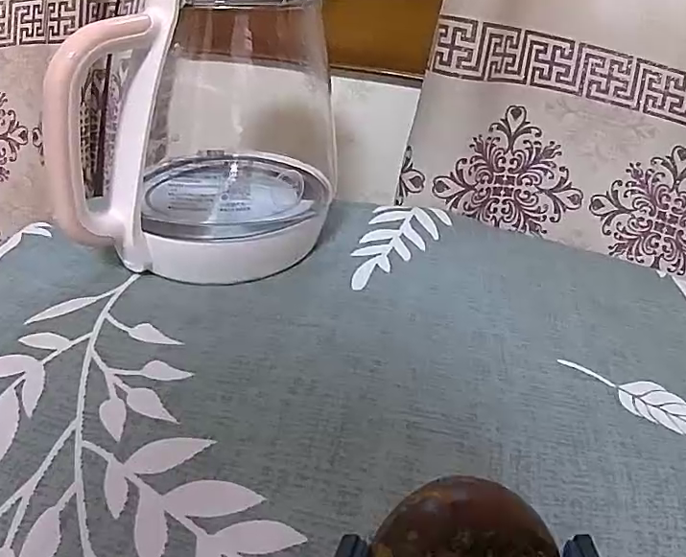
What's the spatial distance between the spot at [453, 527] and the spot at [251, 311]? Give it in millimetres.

Looks like 247 mm.

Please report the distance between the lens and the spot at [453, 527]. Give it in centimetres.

Estimated at 9.7 cm.

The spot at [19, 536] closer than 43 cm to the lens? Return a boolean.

True

